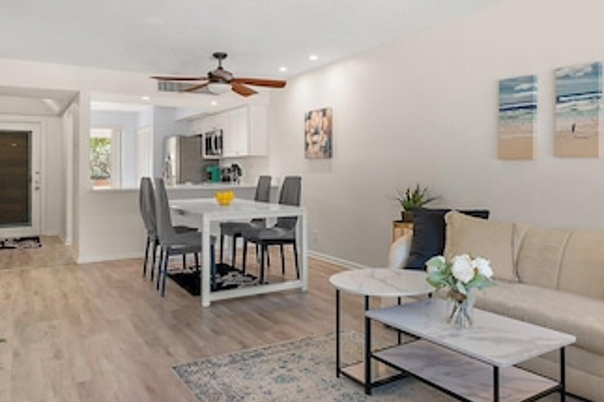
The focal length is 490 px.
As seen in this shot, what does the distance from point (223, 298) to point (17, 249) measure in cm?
447

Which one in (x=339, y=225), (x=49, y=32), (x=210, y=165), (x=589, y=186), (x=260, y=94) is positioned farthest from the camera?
(x=210, y=165)

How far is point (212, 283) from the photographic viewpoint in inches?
194

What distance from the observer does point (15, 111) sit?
8422 mm

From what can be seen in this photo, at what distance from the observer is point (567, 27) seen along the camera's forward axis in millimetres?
3378

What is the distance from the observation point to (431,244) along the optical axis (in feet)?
11.9

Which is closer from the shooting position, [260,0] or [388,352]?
[388,352]

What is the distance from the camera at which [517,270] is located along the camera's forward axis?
3.31m

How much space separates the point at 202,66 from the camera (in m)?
6.29

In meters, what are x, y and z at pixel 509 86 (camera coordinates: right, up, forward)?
(1.64, 0.90, 3.77)

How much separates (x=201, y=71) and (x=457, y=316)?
17.2 ft

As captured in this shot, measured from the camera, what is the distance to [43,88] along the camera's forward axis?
6.24 m

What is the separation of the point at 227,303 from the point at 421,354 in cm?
227

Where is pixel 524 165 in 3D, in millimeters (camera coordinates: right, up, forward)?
(1735, 279, 3718)

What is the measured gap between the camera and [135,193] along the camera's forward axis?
6.73 metres

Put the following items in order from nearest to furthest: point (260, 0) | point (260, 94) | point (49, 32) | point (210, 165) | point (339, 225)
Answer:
point (260, 0) → point (49, 32) → point (339, 225) → point (260, 94) → point (210, 165)

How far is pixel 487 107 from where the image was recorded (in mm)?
4014

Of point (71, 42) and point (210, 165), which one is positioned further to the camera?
point (210, 165)

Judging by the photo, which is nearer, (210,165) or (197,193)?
(197,193)

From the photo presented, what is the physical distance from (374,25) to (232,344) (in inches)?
121

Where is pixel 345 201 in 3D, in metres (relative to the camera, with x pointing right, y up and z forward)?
(0.53, 0.01, 5.86)

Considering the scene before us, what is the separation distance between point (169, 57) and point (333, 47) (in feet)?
6.37

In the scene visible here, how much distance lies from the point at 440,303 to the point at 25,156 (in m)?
8.17
